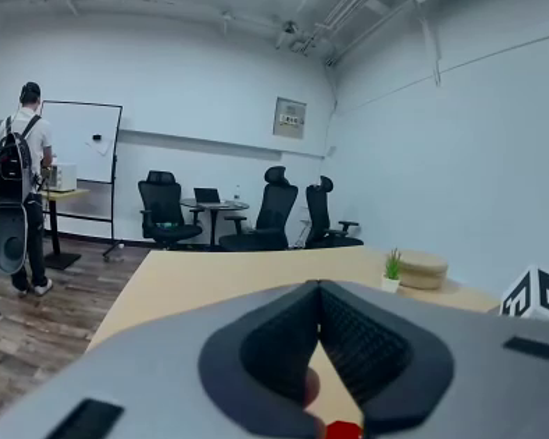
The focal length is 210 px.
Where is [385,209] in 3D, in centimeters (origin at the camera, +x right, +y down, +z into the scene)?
(110.0, -6.8, 191.5)

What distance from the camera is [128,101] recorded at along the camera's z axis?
7.000 ft

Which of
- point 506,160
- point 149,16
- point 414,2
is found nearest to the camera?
point 506,160

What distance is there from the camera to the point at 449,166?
121.7 centimetres

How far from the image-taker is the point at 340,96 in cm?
255.2

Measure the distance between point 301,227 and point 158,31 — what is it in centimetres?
341.9

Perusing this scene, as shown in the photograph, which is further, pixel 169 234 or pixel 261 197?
pixel 261 197

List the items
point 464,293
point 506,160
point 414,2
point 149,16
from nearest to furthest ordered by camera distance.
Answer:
1. point 464,293
2. point 506,160
3. point 414,2
4. point 149,16

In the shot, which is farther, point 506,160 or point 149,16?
point 149,16

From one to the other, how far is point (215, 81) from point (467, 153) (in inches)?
112.41

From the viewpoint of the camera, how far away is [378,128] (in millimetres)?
1922

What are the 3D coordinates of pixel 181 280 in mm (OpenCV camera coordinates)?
(-267, 180, 603)

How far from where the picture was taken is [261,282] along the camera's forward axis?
2.115ft

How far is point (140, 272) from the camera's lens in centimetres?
60.1

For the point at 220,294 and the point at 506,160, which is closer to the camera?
the point at 220,294

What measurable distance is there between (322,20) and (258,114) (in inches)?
60.74

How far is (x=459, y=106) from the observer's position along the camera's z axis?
1042mm

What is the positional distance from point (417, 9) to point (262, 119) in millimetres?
2232

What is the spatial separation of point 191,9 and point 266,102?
1.612 m

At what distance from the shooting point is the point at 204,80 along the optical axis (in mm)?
2292

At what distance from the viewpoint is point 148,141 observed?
93.64 inches

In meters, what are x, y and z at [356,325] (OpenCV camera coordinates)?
(0.032, 0.046, 0.082)

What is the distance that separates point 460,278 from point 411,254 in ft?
3.532
